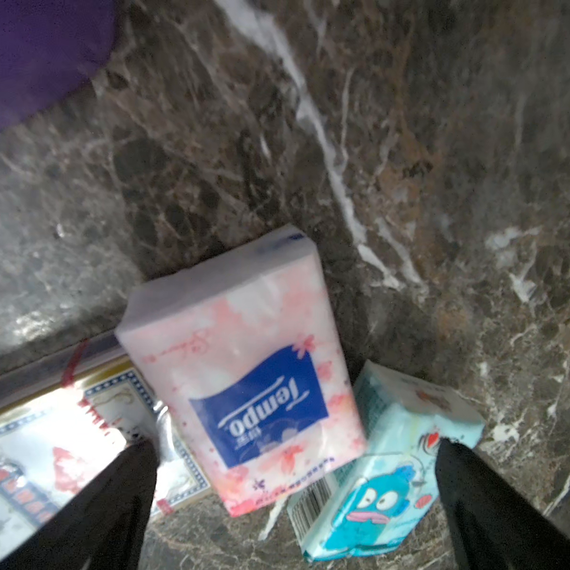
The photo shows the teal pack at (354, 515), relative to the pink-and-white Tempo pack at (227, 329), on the right.
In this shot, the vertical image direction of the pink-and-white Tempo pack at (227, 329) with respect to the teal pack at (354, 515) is up.
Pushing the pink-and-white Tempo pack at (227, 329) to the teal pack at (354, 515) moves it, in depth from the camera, farther
